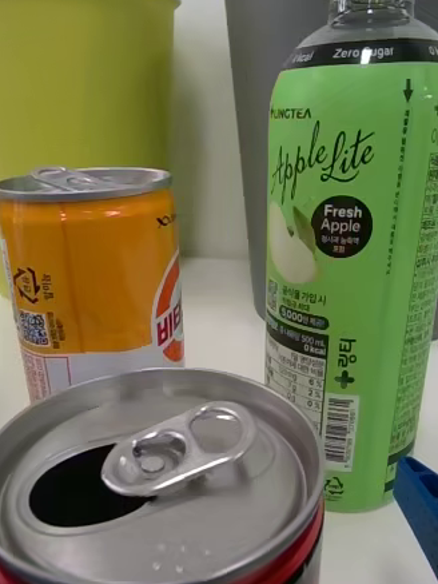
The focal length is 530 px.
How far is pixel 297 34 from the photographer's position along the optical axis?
0.290 meters

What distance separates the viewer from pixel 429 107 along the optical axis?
155 millimetres

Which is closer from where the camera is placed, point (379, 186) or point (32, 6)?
point (379, 186)

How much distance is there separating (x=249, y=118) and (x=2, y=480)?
30.7 cm

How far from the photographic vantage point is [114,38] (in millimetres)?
365

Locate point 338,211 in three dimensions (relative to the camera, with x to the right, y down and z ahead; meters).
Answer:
(0.037, -0.025, 0.166)

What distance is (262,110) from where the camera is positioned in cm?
32.6

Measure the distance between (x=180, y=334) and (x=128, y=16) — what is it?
288mm

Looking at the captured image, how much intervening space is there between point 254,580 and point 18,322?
0.115 m

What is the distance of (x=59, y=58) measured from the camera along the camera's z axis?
35.4 cm

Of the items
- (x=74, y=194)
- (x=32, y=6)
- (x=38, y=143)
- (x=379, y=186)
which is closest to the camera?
(x=74, y=194)

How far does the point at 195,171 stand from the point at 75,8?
0.664ft

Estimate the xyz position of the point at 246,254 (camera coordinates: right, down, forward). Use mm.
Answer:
(28, -37, 539)

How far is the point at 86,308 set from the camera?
0.470ft

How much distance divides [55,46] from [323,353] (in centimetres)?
28.7

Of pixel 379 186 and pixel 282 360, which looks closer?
pixel 379 186

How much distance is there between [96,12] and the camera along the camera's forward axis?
1.153 ft

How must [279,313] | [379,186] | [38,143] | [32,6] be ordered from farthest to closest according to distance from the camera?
1. [38,143]
2. [32,6]
3. [279,313]
4. [379,186]

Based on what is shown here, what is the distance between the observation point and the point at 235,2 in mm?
323

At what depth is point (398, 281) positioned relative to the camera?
17.2 cm

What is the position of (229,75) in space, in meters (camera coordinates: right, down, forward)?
(0.009, -0.193, 0.480)

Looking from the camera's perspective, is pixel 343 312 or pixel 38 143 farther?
pixel 38 143

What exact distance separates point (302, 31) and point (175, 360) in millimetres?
210
